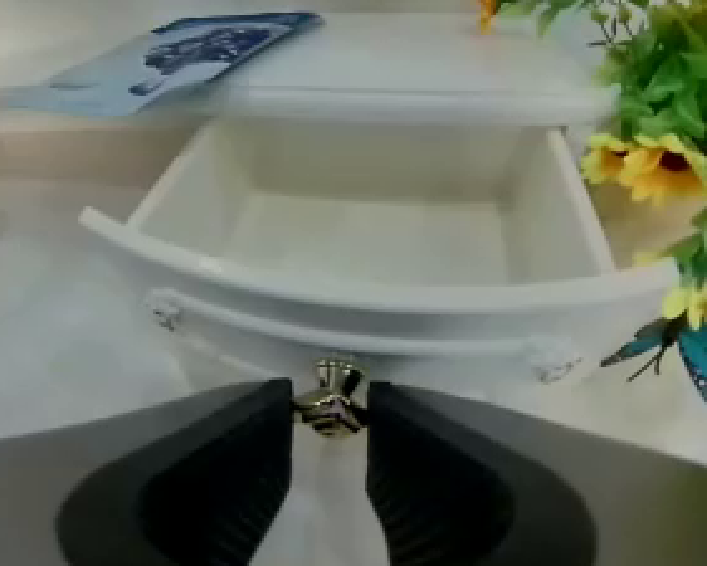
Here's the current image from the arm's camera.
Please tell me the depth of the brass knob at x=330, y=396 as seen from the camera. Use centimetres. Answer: 11.4
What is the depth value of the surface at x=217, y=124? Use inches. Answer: 5.8
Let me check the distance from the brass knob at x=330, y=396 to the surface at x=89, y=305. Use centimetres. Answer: 14.5
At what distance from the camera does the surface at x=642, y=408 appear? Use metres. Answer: 0.141
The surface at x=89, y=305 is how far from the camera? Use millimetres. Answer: 176
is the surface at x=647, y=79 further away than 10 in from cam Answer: nope
